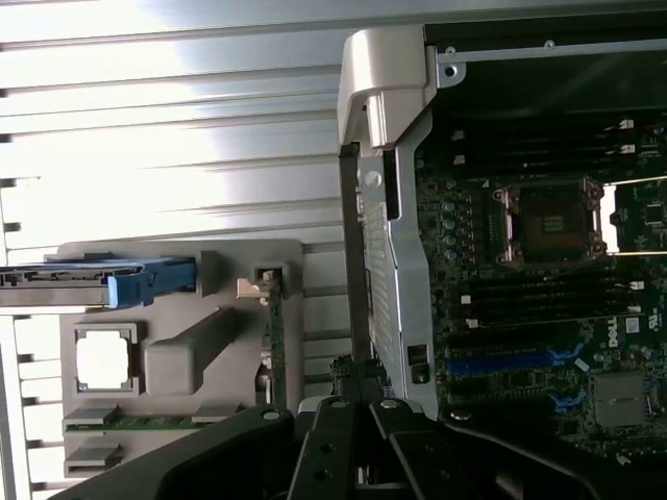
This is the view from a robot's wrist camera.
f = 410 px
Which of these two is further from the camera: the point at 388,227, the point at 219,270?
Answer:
The point at 219,270.
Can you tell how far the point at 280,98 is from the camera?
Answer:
About 36.7 cm.
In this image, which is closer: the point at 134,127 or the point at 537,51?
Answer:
The point at 537,51.
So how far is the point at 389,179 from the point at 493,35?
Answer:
About 8.6 cm.
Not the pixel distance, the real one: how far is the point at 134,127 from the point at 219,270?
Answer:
About 15.1 cm.
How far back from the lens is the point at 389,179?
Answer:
About 22.0 cm.
